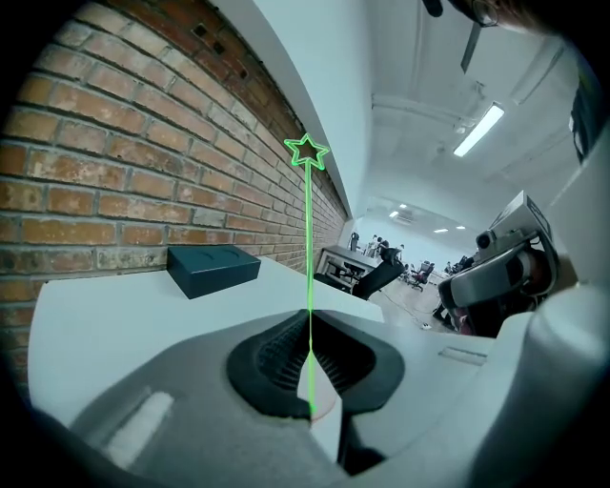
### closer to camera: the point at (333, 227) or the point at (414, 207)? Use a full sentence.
Looking at the point at (333, 227) and the point at (414, 207), what sits nearer the lens is the point at (333, 227).

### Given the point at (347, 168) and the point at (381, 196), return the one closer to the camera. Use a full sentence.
Comparing how far the point at (347, 168) and the point at (381, 196) are from the camera, the nearer is the point at (347, 168).

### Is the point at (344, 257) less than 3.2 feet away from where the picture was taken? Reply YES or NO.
NO

